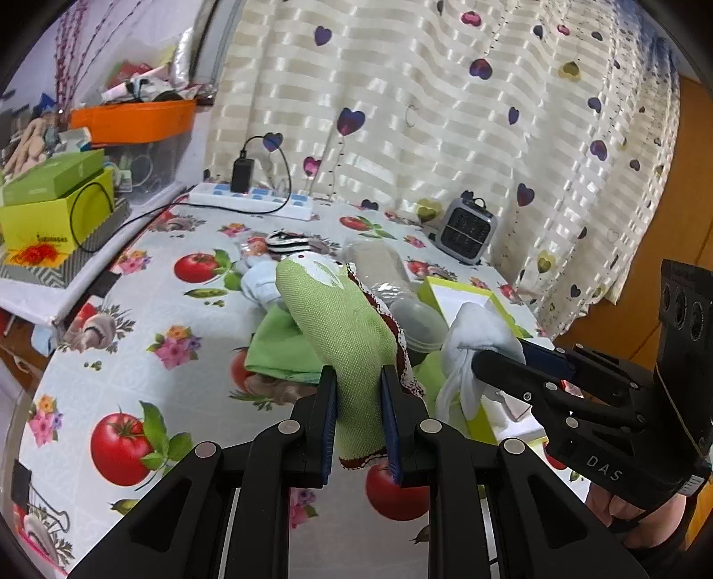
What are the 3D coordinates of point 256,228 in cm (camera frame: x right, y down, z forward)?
(-17.3, -13.0, 44.5)

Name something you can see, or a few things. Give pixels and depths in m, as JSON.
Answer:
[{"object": "light blue sock", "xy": [260, 282], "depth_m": 0.289}, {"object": "green cloth", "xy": [279, 345], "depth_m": 0.259}, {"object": "green fabric mitt", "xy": [343, 320], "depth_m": 0.122}]

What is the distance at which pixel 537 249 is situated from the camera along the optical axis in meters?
0.625

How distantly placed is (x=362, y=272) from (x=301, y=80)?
44.9 centimetres

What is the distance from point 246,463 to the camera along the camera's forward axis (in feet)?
0.198

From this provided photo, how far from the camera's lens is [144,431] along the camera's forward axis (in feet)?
0.524

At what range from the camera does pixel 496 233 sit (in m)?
0.737

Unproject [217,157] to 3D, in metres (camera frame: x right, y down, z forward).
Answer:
(-0.329, -0.346, 0.528)

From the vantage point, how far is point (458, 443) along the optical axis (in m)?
0.069

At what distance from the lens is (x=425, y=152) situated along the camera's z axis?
0.568 meters

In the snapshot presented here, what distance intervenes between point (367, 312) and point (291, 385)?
5.86 inches

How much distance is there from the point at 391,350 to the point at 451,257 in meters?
0.539

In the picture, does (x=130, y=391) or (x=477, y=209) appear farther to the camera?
(x=477, y=209)

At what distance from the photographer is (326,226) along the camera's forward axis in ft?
1.732

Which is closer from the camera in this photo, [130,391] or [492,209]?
[130,391]

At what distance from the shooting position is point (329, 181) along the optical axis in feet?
1.986

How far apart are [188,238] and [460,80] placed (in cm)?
67.5

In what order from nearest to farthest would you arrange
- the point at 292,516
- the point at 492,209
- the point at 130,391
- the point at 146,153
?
the point at 292,516 → the point at 130,391 → the point at 146,153 → the point at 492,209
